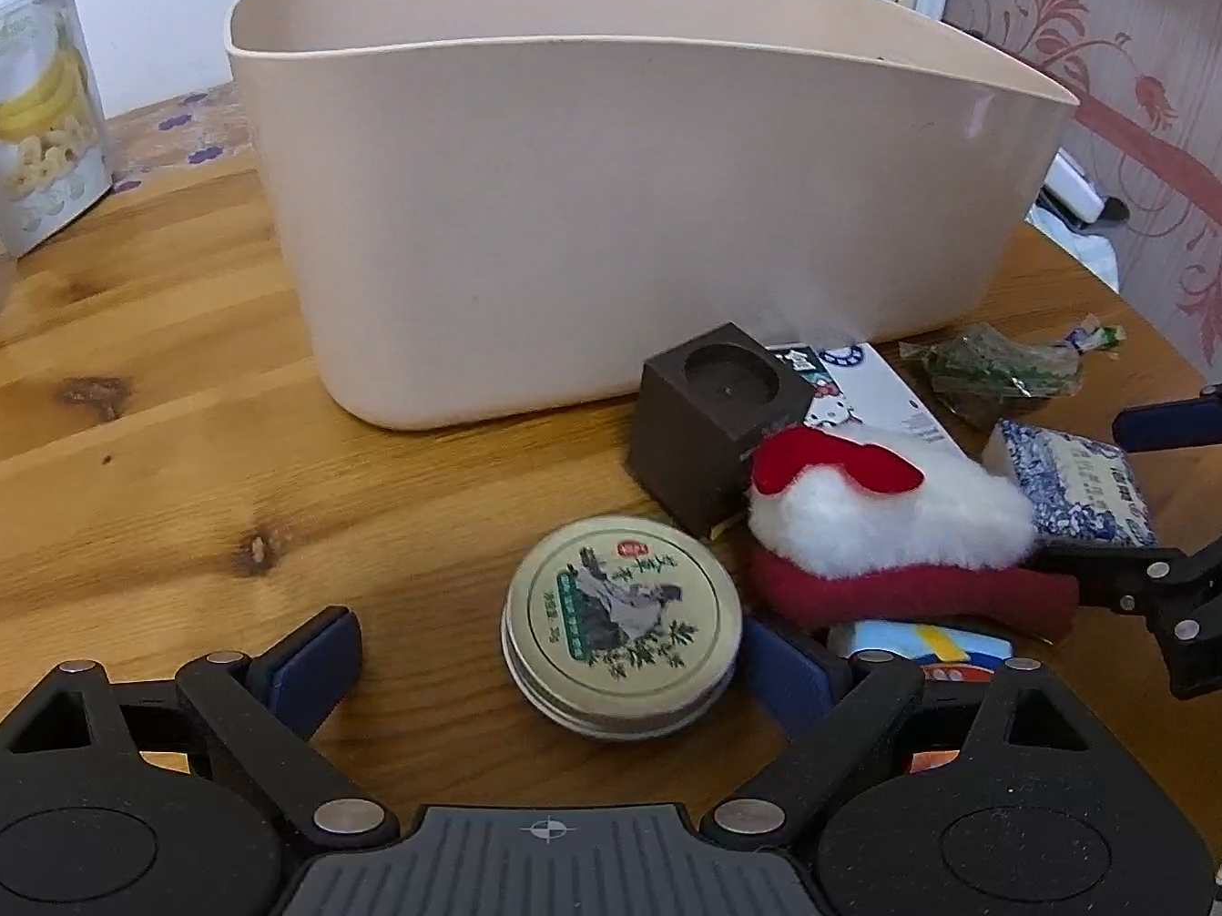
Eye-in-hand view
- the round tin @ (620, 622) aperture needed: 5.0 centimeters
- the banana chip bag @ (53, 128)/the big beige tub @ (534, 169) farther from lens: The banana chip bag
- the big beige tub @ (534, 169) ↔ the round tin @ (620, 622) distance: 9.7 centimeters
